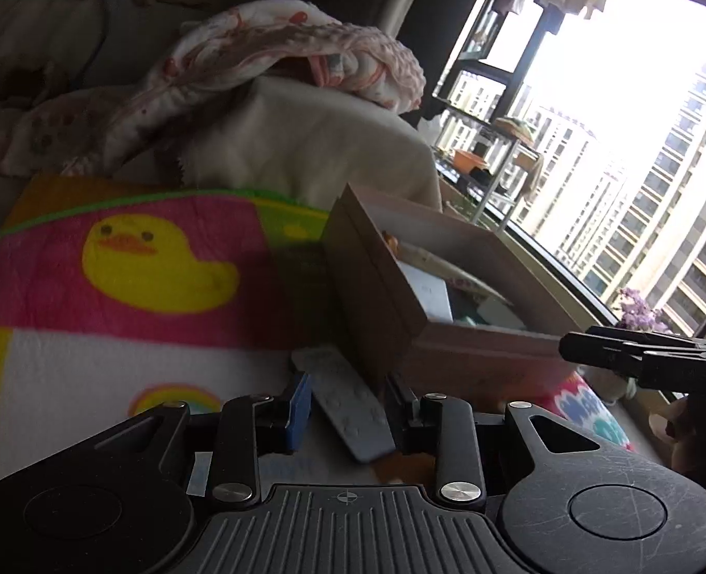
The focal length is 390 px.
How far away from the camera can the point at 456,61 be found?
9.192 feet

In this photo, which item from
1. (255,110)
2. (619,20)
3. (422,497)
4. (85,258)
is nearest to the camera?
(422,497)

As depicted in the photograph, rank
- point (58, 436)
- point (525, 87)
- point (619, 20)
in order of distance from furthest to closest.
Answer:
1. point (525, 87)
2. point (619, 20)
3. point (58, 436)

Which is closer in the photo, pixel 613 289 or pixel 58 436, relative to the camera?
pixel 58 436

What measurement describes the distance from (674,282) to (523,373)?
7.318 ft

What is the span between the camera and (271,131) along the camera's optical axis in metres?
0.390

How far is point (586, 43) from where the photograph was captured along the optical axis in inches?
72.30

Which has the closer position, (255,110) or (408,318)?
(408,318)

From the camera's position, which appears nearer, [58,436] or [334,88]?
[58,436]

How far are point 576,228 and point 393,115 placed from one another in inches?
84.08

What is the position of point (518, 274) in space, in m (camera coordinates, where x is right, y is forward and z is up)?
(0.178, 0.391, 0.014)

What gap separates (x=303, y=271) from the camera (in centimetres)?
33.1

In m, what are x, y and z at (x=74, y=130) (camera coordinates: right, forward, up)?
(-0.423, 0.445, 0.240)

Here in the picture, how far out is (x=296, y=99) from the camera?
0.385 meters

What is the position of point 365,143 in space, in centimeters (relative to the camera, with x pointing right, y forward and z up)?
(1.5, 44.7, 17.3)

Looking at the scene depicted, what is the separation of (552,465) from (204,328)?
212mm

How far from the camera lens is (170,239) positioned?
0.287m

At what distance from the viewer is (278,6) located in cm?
42.1

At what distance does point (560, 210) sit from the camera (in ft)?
7.290

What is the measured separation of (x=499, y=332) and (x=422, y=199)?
1.045 ft

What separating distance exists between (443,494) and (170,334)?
0.636 ft

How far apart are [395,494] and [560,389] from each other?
13.84 inches

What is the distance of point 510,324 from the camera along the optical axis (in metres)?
0.349
